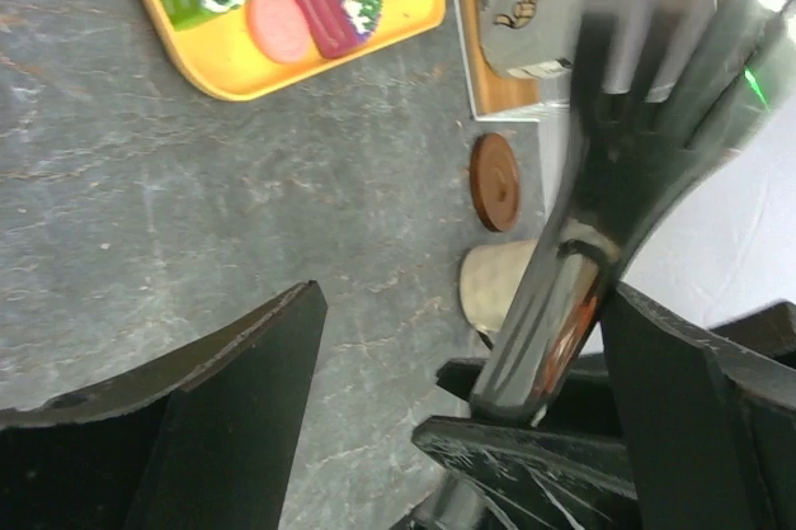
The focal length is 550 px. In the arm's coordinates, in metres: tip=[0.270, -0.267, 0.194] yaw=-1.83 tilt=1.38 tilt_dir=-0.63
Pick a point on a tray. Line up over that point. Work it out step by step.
Tray: pixel (217, 57)
Spot straight below the gripper: (83, 325)
Error right in the picture ≈ 0.037 m
Error up in the picture ≈ 0.148 m
Picture right, in the arm's axes = (cos(yaw), sin(yaw)) = (cos(-1.83), sin(-1.83)) = (-0.256, -0.967)
Picture up, in the arm's axes = (-sin(yaw), cos(yaw)) = (0.967, -0.256)
Move = error right × picture right + error up × picture up = 0.037 × (-0.256, -0.967) + 0.148 × (0.967, -0.256) = (0.134, -0.074) m
Goal = tip + move = (0.270, -0.267) + (0.134, -0.074) = (0.404, -0.341) m
Distance to move = √(0.134² + (-0.074)²) = 0.153 m
Lined up already (within 0.02 m)? 0.153 ≥ 0.02, so no
